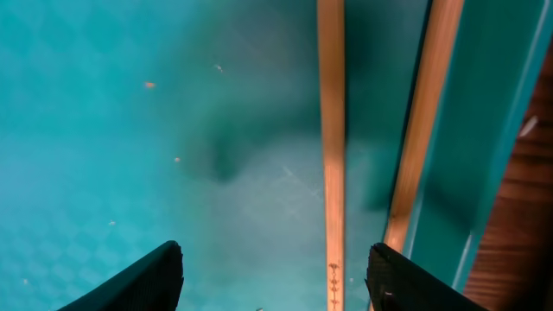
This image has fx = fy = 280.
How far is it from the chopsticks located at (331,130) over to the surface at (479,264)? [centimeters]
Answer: approx. 8.5 cm
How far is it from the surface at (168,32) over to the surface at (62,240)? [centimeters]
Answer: approx. 12.6 cm
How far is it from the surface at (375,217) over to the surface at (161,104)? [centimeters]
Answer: approx. 9.2 cm
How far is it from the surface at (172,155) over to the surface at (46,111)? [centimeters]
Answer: approx. 5.5 cm
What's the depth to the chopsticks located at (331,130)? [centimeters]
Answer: approx. 9.6 cm
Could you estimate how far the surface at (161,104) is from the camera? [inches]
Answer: approx. 4.0 in
